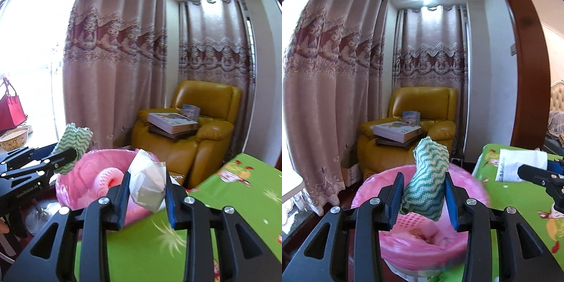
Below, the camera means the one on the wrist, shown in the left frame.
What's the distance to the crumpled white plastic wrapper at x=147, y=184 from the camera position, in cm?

about 9.7 cm

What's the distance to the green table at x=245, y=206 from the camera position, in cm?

about 19.5 cm

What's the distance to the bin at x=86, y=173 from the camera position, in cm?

about 33.8 cm

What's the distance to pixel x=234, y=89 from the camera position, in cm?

about 115.0 cm

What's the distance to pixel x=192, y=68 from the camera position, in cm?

about 159.6 cm

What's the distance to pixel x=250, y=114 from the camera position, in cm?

about 114.3 cm

